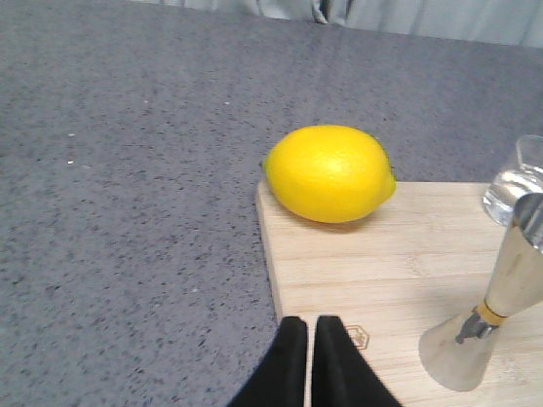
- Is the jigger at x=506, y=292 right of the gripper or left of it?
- Right.
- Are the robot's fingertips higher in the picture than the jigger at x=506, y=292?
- No.
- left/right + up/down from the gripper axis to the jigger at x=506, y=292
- Right by 9 centimeters, down by 4 centimeters.
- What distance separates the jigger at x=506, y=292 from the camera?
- 22 centimeters.
